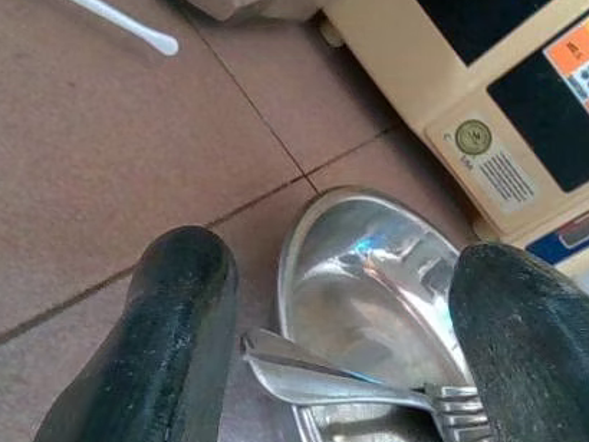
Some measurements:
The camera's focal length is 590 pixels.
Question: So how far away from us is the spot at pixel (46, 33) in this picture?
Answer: Approximately 193 mm.

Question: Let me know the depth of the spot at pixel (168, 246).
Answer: Approximately 92 mm.

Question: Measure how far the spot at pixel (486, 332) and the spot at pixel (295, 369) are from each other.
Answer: Approximately 76 mm.

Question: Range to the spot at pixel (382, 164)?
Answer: Approximately 323 mm.

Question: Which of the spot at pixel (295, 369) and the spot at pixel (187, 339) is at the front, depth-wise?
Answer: The spot at pixel (187, 339).

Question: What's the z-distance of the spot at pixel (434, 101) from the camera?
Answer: Approximately 316 mm.

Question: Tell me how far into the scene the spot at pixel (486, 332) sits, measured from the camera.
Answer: Approximately 85 mm.

